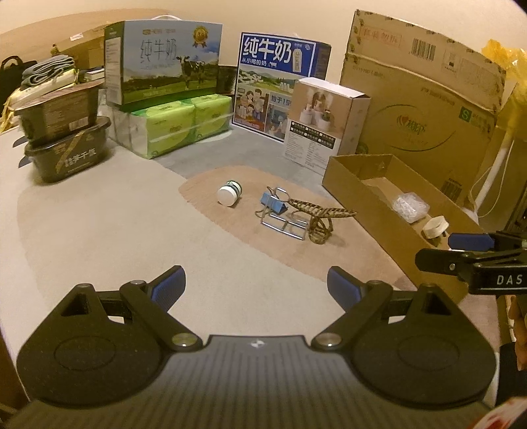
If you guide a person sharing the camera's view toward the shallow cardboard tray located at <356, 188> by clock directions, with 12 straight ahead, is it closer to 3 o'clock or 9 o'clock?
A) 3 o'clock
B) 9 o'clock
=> A
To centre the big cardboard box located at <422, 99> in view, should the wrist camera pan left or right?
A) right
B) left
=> A
